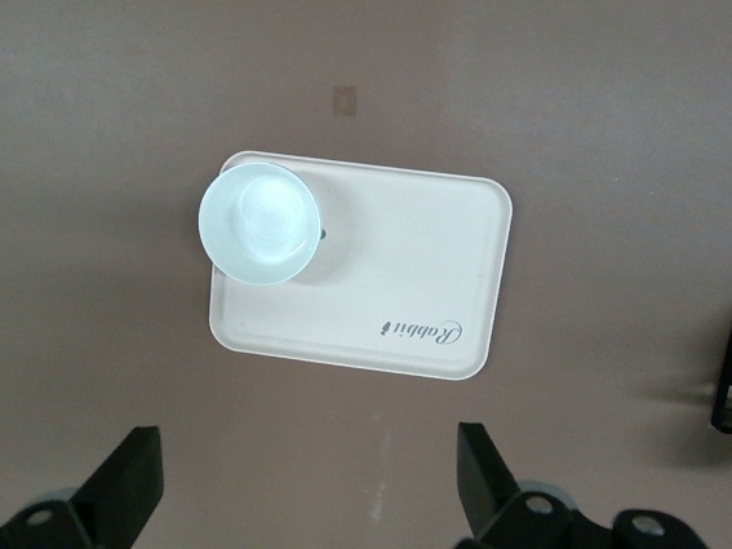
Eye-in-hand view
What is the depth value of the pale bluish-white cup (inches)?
20.7

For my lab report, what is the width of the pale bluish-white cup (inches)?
4.6

